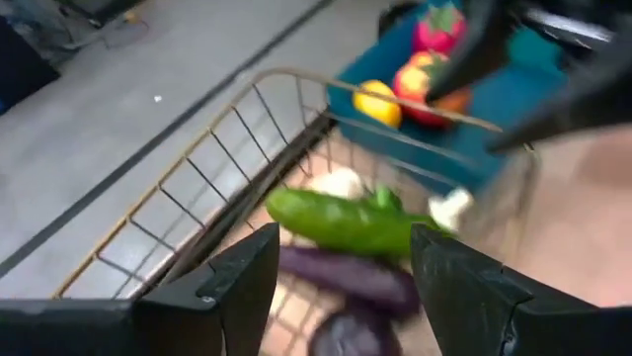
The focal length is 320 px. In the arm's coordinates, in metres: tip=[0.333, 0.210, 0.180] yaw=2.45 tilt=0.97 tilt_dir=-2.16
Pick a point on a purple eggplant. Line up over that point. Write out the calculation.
Purple eggplant: at (373, 282)
Spot straight below the gripper: (365, 323)
Offset right in the image: about 0.009 m
Offset up in the image: about 0.030 m
Image right, in the arm's axes = (cos(yaw), sin(yaw)) = (cos(2.45), sin(2.45)) = (-0.770, 0.638)
Image up, in the arm's axes = (-sin(yaw), cos(yaw)) = (-0.638, -0.770)
Move = offset right * image right + offset up * image up = 0.009 * (-0.770, 0.638) + 0.030 * (-0.638, -0.770) = (-0.026, -0.017) m
New position = tip + move = (0.333, 0.210) + (-0.026, -0.017) = (0.307, 0.193) m
Distance to move = sqrt((-0.026)^2 + (-0.017)^2) = 0.031 m
Lined up to begin with (within 0.02 m)? 0.031 >= 0.02, so no
